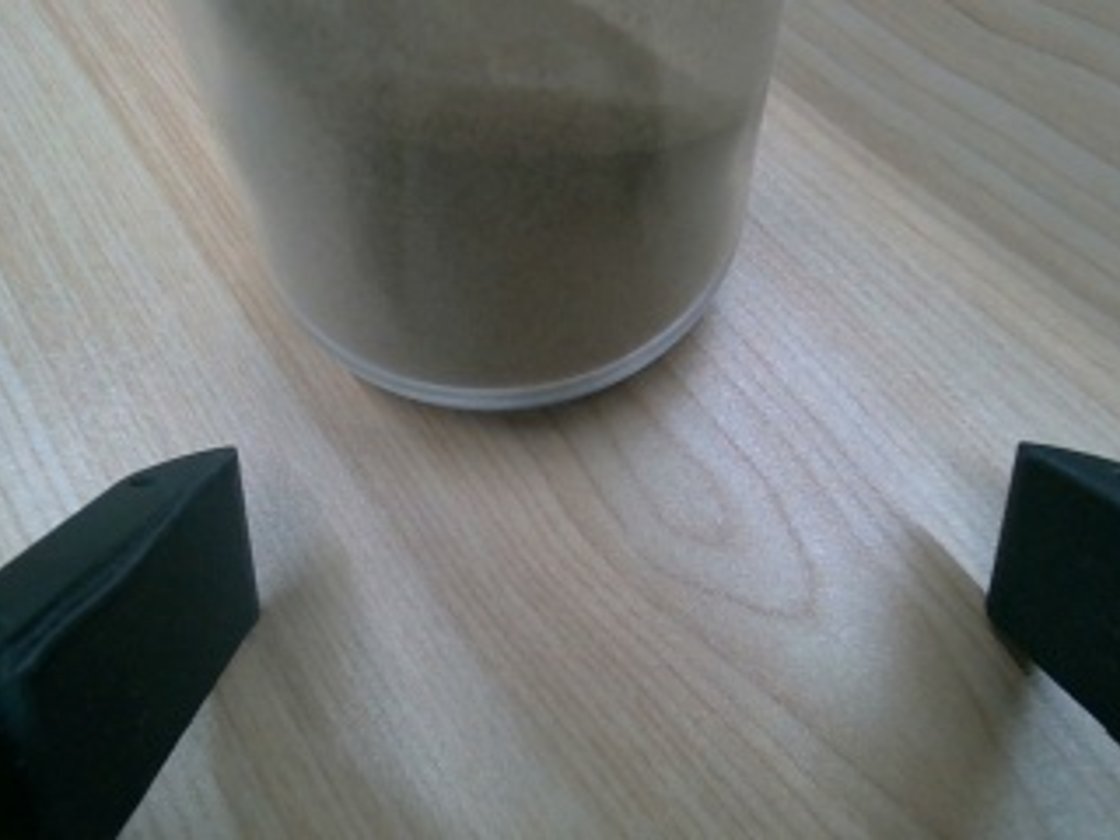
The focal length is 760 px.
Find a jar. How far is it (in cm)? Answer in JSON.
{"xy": [491, 194], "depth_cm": 9.6}
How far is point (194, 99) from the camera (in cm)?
18.7
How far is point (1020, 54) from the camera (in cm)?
18.7
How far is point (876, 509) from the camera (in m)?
0.133
